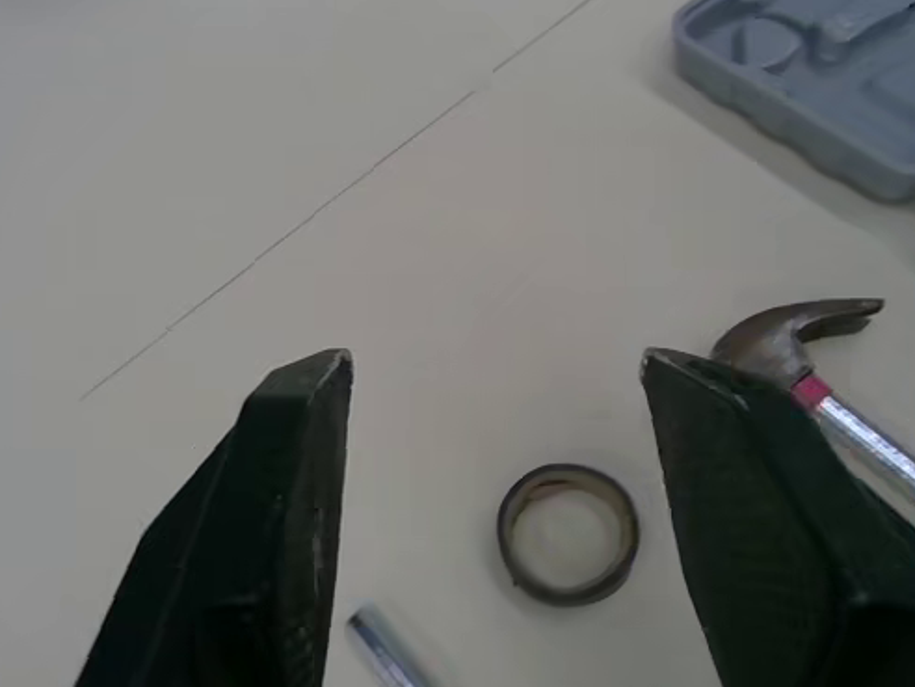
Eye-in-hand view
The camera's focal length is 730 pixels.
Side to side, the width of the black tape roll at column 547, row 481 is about 1.6 inches.
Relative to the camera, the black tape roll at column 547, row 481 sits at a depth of 9.0 inches.
